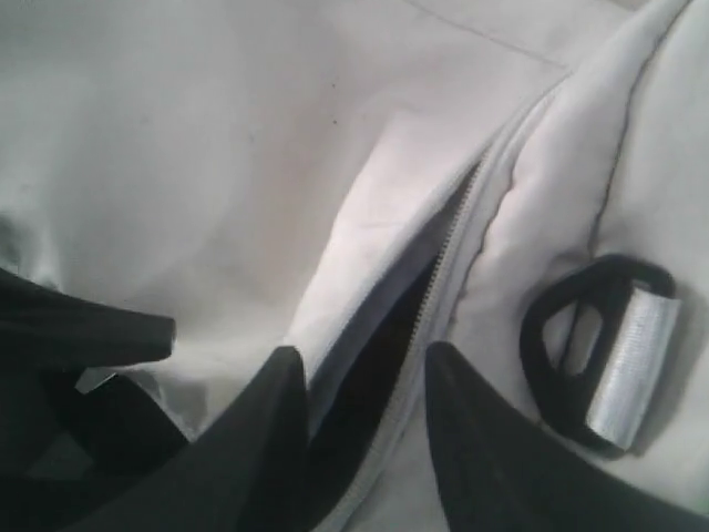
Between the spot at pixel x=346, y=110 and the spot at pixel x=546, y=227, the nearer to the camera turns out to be the spot at pixel x=546, y=227.
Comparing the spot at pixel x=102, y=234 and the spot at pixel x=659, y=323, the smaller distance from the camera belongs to the spot at pixel x=659, y=323.
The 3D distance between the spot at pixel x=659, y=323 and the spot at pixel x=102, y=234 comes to 26.5 cm.
